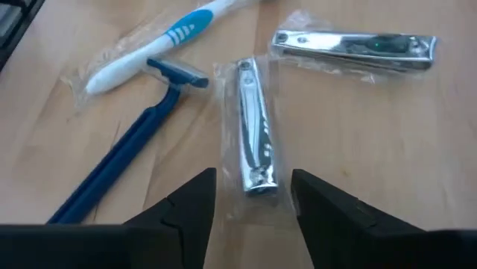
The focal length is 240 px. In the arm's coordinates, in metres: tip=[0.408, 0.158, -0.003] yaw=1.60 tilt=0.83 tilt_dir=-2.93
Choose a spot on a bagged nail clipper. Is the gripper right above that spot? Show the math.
Bagged nail clipper: pixel (252, 128)
Where the gripper would land: (260, 177)
Error right in the picture ≈ -0.002 m
Error up in the picture ≈ 0.023 m
Picture right, in the arm's axes = (cos(yaw), sin(yaw)) = (cos(1.60), sin(1.60)) = (-0.029, 1.000)
Picture up, in the arm's axes = (-sin(yaw), cos(yaw)) = (-1.000, -0.029)
Move = error right * picture right + error up * picture up = -0.002 * (-0.029, 1.000) + 0.023 * (-1.000, -0.029) = (-0.023, -0.003) m
Goal = tip + move = (0.408, 0.158) + (-0.023, -0.003) = (0.385, 0.155) m
Distance to move = sqrt((-0.023)^2 + (-0.003)^2) = 0.023 m
Lined up (within 0.02 m)? 0.023 >= 0.02, so no
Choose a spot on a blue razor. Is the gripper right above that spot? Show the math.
Blue razor: pixel (122, 152)
Where the gripper would land: (260, 177)
Error right in the picture ≈ -0.071 m
Error up in the picture ≈ 0.016 m
Picture right, in the arm's axes = (cos(yaw), sin(yaw)) = (cos(1.60), sin(1.60)) = (-0.029, 1.000)
Picture up, in the arm's axes = (-sin(yaw), cos(yaw)) = (-1.000, -0.029)
Move = error right * picture right + error up * picture up = -0.071 * (-0.029, 1.000) + 0.016 * (-1.000, -0.029) = (-0.014, -0.071) m
Goal = tip + move = (0.408, 0.158) + (-0.014, -0.071) = (0.394, 0.087) m
Distance to move = sqrt((-0.014)^2 + (-0.071)^2) = 0.072 m
Lined up (within 0.02 m)? 0.072 >= 0.02, so no
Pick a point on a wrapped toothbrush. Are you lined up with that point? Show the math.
Wrapped toothbrush: pixel (153, 45)
Where the gripper would land: (260, 177)
Error right in the picture ≈ -0.063 m
Error up in the picture ≈ 0.087 m
Picture right, in the arm's axes = (cos(yaw), sin(yaw)) = (cos(1.60), sin(1.60)) = (-0.029, 1.000)
Picture up, in the arm's axes = (-sin(yaw), cos(yaw)) = (-1.000, -0.029)
Move = error right * picture right + error up * picture up = -0.063 * (-0.029, 1.000) + 0.087 * (-1.000, -0.029) = (-0.085, -0.066) m
Goal = tip + move = (0.408, 0.158) + (-0.085, -0.066) = (0.323, 0.092) m
Distance to move = sqrt((-0.085)^2 + (-0.066)^2) = 0.108 m
Lined up (within 0.02 m)? 0.108 >= 0.02, so no
